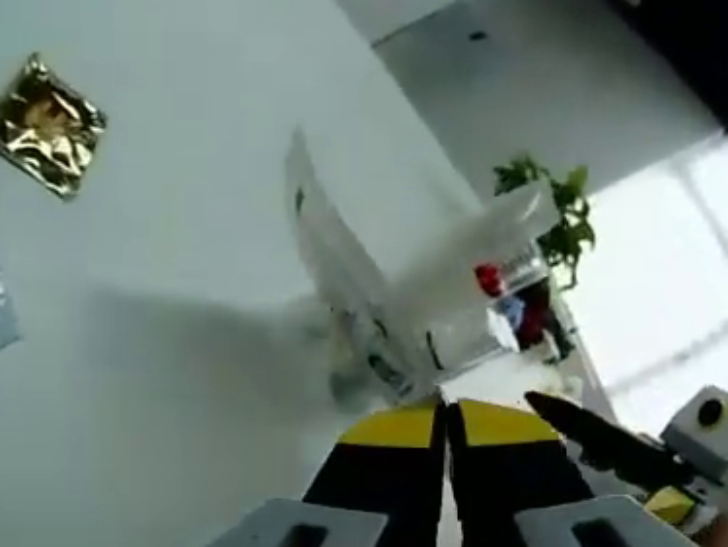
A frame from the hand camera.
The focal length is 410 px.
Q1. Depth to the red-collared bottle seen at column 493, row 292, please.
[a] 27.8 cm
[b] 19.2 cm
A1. [a]

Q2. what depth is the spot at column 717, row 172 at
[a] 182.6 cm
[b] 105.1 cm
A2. [a]

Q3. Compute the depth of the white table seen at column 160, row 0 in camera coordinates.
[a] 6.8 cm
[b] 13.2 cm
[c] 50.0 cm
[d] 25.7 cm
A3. [d]

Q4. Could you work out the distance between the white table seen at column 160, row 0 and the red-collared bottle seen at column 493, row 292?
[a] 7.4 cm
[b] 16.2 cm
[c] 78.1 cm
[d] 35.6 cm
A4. [d]

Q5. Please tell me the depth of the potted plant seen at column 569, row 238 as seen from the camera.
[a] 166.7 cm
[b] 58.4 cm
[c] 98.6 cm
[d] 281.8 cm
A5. [c]

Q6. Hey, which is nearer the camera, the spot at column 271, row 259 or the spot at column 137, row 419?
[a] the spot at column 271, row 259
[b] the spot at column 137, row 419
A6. [b]

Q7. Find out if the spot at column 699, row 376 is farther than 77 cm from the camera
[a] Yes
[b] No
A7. [a]

